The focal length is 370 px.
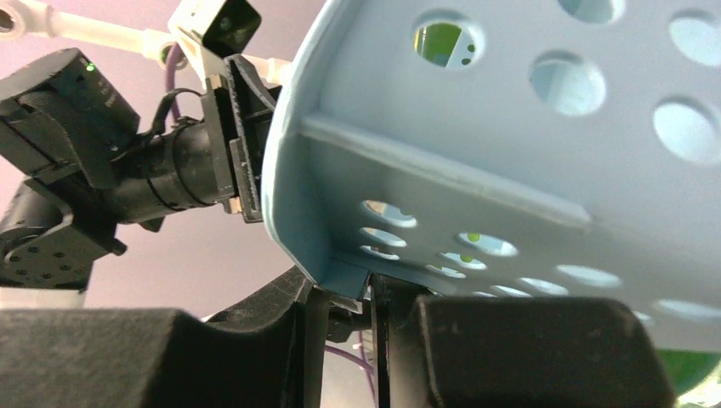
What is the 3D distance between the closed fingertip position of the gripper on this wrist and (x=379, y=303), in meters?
0.067

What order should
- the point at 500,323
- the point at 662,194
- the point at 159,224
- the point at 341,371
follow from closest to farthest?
the point at 500,323
the point at 662,194
the point at 159,224
the point at 341,371

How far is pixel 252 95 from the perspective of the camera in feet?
0.743

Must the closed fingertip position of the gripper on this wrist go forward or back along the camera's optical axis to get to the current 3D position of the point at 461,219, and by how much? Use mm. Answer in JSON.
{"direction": "back", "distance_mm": 81}

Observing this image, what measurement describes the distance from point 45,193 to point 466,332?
29.6 centimetres

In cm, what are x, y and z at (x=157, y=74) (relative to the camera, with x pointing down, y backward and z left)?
(-18.7, -53.5, 30.6)

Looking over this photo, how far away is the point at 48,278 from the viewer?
26.1cm

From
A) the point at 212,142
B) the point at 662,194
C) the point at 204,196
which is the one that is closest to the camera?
the point at 662,194

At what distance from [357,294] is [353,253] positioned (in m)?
0.012

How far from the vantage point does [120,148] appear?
0.781 ft

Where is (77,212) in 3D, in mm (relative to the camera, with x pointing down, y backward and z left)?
(7, -245, 195)

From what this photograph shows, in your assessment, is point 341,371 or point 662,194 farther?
point 341,371

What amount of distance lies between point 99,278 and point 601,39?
742mm

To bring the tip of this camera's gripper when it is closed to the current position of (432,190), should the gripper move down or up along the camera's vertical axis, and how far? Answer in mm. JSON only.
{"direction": "up", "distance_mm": 21}

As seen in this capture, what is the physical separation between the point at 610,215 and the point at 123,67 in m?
0.625

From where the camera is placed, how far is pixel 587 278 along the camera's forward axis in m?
0.074

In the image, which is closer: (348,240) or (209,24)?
(348,240)

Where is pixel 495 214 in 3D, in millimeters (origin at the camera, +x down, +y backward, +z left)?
(2, -63, -22)

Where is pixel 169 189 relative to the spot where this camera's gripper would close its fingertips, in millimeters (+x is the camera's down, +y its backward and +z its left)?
(-27, -99, 128)

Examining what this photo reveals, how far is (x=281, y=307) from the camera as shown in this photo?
7.9 cm

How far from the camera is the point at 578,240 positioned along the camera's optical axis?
0.062m

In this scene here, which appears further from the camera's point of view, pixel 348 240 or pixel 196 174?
pixel 196 174

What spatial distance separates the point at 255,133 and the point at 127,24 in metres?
0.427

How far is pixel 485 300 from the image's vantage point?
3.4 cm

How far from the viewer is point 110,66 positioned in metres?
0.506

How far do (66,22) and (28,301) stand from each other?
304mm

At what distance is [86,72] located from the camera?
21.4cm
